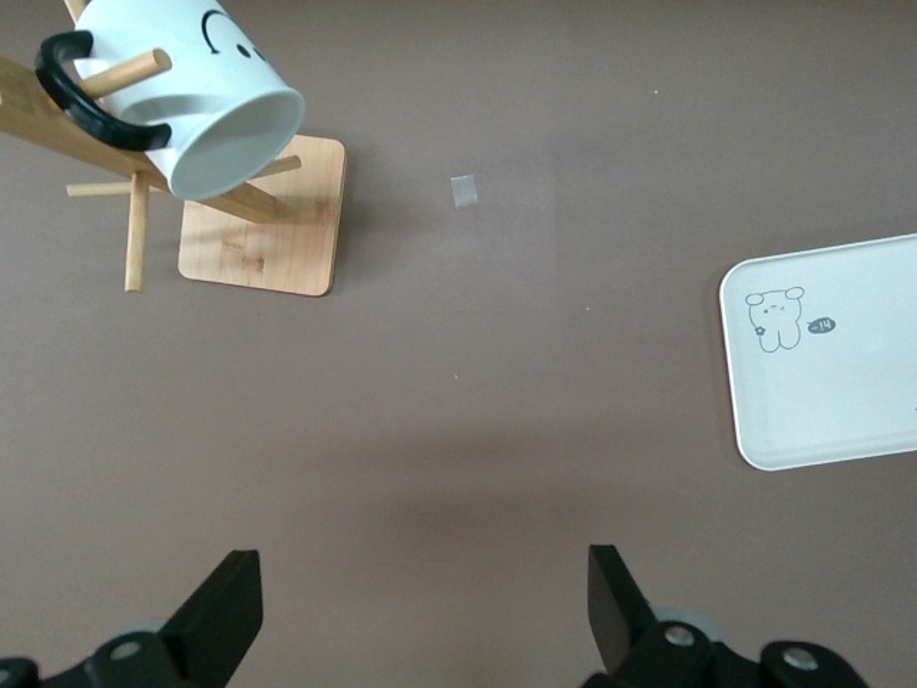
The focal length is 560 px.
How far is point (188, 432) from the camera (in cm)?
59.7
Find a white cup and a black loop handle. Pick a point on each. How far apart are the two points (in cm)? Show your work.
White cup: pixel (215, 118), depth: about 26.3 cm
Black loop handle: pixel (59, 49), depth: about 24.2 cm
Gap in the image plane: about 6.2 cm
Depth gap = 26.3 - 24.2 = 2.1 cm
Total distance = sqrt(gap in the image plane^2 + depth gap^2) = sqrt(6.2^2 + 2.1^2) = 6.5 cm
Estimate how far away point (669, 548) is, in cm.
58.8
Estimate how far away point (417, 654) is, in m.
0.606
